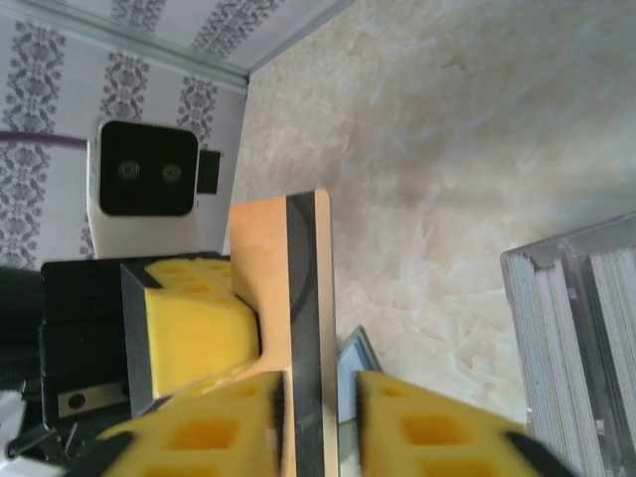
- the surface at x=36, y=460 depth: 25cm
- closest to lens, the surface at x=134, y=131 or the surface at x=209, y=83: The surface at x=134, y=131
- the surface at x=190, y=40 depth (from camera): 69cm
